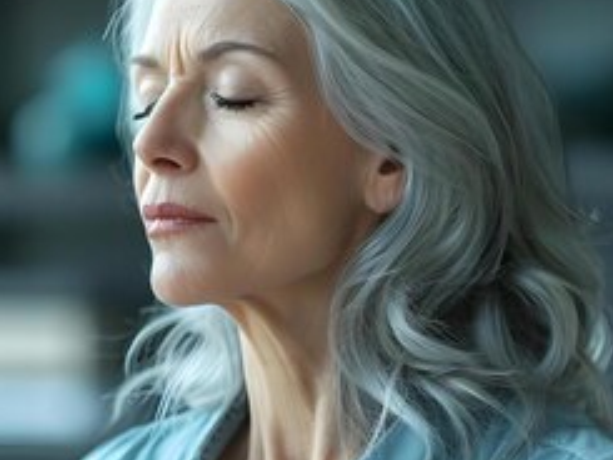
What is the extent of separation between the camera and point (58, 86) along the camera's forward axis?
3764mm

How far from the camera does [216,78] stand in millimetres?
1411

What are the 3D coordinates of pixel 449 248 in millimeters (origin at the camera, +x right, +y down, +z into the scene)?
(87, 11, 1414)

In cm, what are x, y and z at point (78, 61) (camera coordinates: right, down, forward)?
(-37, -27, 371)

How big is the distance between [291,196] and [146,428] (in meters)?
0.29

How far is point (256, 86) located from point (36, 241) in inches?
105

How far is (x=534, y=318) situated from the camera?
4.80ft

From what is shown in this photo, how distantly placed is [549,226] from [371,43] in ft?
0.57

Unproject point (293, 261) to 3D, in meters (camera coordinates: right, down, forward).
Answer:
(-0.01, 0.02, 1.41)

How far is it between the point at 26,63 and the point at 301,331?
263 cm

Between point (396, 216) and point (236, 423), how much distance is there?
0.23 metres

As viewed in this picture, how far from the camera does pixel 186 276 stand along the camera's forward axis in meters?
1.39

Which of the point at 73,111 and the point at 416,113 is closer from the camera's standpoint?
the point at 416,113

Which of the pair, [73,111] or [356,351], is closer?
[356,351]

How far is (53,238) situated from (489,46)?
2653mm

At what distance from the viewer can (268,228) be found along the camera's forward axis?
140 cm

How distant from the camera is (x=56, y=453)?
3677 mm

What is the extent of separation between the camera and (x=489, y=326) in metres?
1.44

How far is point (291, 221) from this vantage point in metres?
1.41

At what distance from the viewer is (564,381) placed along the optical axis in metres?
1.47

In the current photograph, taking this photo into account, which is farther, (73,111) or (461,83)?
(73,111)
